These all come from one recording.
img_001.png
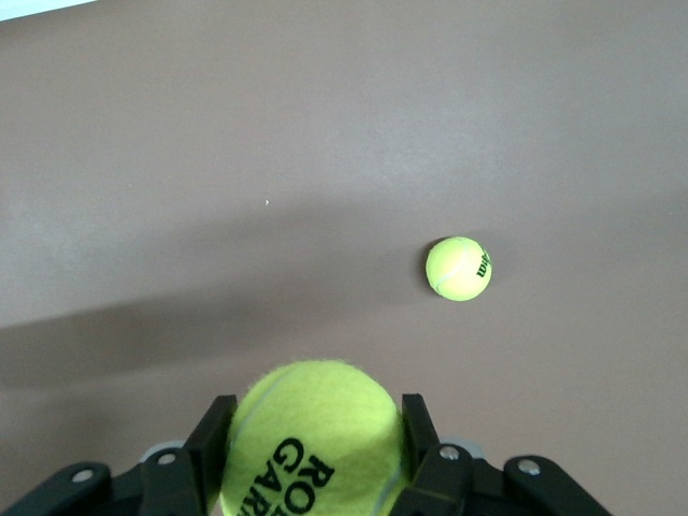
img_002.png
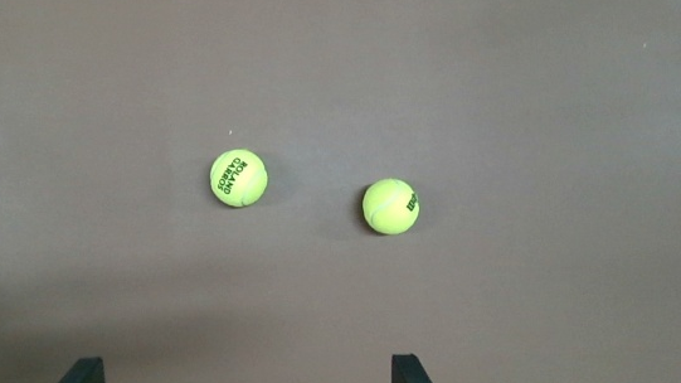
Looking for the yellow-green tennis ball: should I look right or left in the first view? right
